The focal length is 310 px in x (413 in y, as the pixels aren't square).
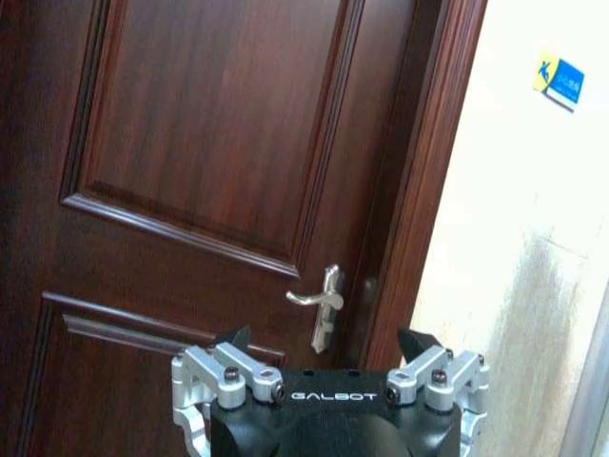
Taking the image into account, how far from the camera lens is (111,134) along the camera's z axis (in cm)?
52.2

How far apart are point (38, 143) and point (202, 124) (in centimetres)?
25.3

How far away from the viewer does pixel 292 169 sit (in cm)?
60.0

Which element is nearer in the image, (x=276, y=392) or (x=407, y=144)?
(x=276, y=392)

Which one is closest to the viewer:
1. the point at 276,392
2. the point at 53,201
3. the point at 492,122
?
the point at 276,392

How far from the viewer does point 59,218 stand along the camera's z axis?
1.674 feet

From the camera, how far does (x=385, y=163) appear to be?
0.62 metres

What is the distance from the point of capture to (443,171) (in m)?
0.55

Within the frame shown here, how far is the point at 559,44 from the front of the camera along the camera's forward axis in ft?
2.00

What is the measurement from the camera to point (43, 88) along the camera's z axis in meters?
0.49

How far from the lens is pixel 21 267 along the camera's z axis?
50.2 cm

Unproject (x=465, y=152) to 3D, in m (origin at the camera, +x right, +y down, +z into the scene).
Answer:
(0.297, -0.110, 0.581)

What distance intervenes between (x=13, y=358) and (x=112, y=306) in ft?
0.52

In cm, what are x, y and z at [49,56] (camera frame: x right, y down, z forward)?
(-41.1, -20.6, 48.9)

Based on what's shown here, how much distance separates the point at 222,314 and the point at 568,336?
29.25 inches

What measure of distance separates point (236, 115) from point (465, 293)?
1.671 feet

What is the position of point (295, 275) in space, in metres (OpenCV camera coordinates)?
(-0.026, 0.067, 0.614)

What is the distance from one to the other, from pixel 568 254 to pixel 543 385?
0.22 meters

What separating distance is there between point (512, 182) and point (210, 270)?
0.60 metres

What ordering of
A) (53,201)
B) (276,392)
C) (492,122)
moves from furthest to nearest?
(492,122)
(53,201)
(276,392)

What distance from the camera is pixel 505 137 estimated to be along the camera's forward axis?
0.60 m

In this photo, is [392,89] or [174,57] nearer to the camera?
[174,57]
